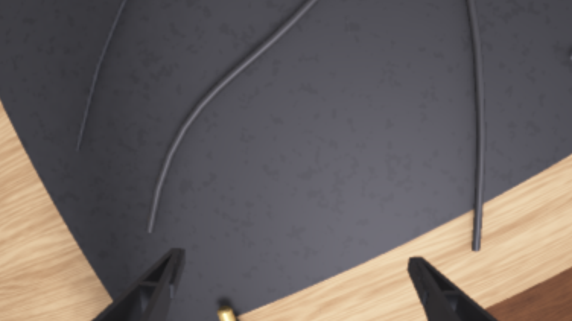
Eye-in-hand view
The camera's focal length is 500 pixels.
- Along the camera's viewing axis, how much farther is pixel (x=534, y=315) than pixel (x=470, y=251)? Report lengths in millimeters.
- 1012 mm.
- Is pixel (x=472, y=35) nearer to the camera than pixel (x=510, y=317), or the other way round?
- Pixel (x=472, y=35).
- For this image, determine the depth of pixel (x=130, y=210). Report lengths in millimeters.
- 354 mm.
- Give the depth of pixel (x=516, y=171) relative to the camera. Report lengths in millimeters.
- 322 mm.
